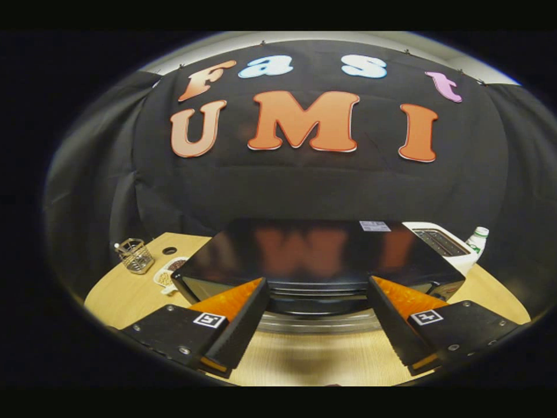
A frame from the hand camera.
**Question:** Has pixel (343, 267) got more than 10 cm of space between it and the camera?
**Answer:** Yes.

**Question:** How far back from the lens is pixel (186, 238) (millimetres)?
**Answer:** 792

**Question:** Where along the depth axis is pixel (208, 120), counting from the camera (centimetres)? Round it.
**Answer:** 65

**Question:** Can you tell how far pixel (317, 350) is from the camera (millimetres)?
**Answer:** 233

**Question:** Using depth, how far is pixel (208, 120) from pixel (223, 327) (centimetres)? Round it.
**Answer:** 79

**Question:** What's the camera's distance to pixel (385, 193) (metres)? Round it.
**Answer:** 0.60

